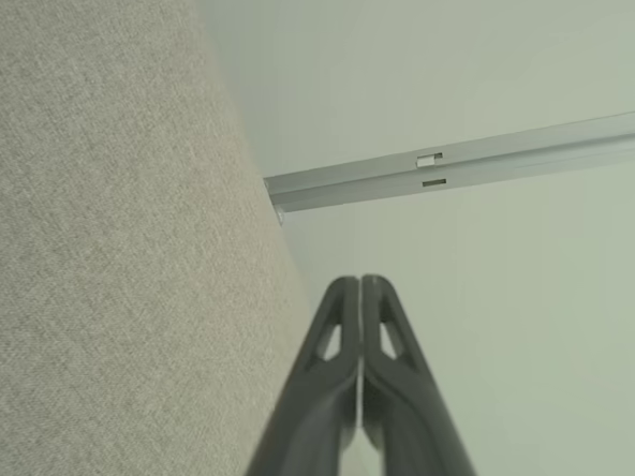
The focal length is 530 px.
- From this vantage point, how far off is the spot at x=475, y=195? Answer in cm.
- 74.7 cm
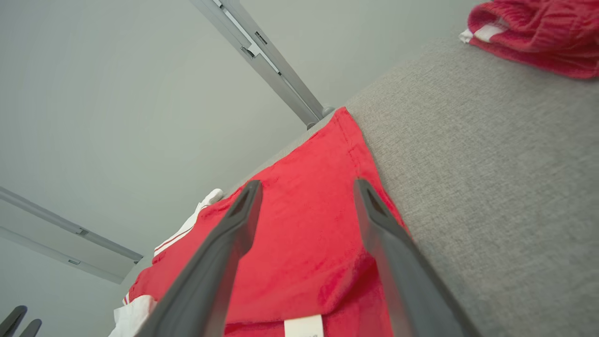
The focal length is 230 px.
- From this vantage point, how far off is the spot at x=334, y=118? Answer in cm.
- 27.9 cm
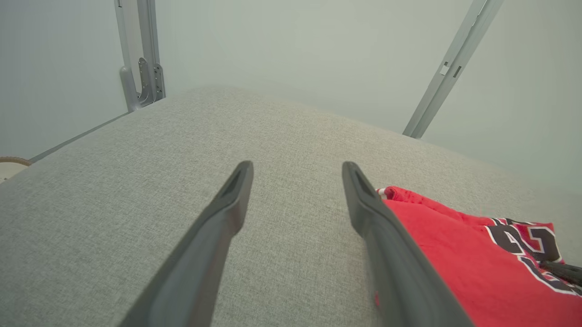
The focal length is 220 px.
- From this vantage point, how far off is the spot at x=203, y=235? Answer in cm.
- 6.7 cm
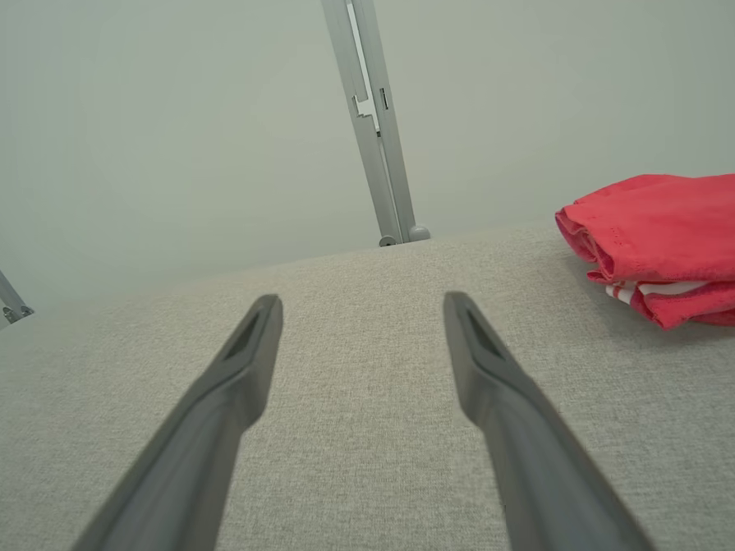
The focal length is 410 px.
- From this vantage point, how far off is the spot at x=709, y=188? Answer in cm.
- 28.1 cm
